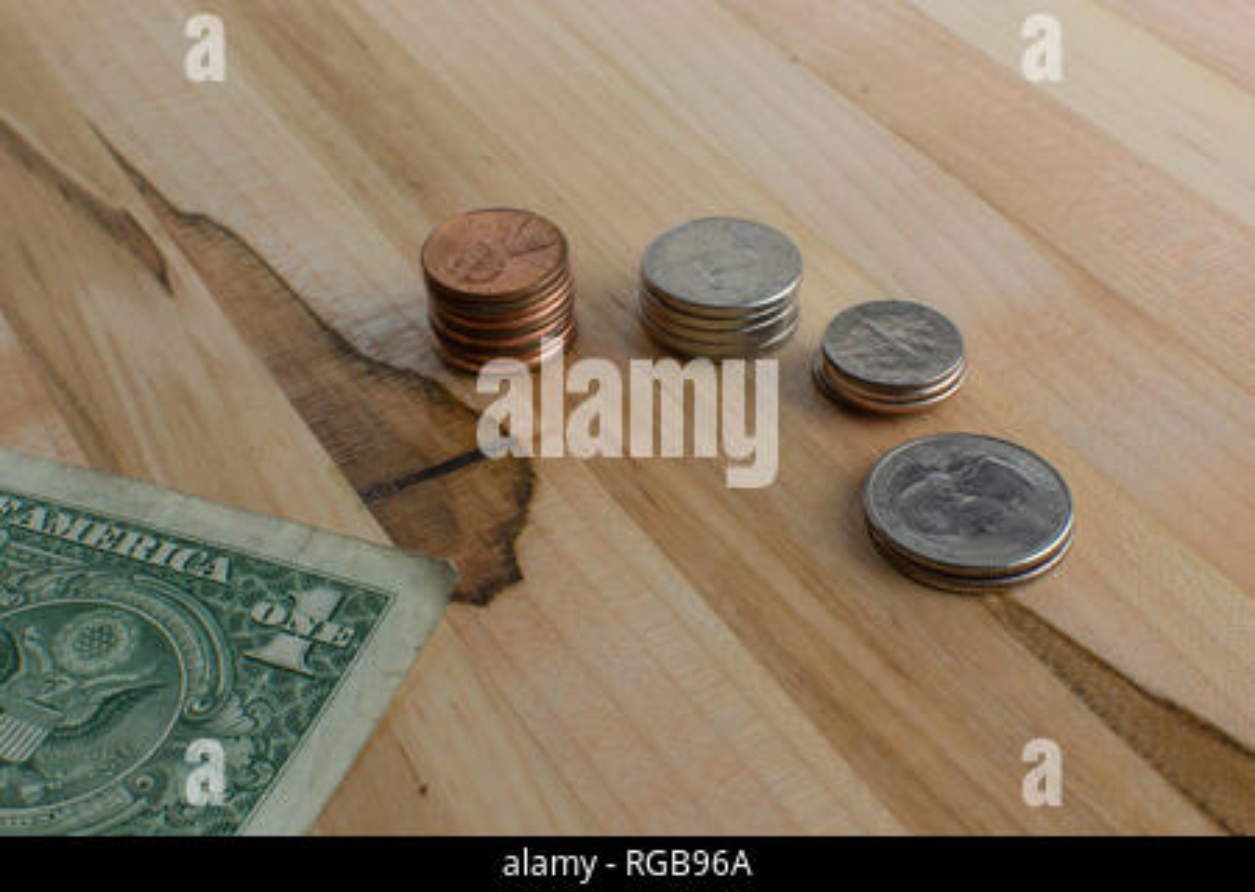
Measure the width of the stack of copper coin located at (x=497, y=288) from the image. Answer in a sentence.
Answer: That'd be about 1.8 cm.
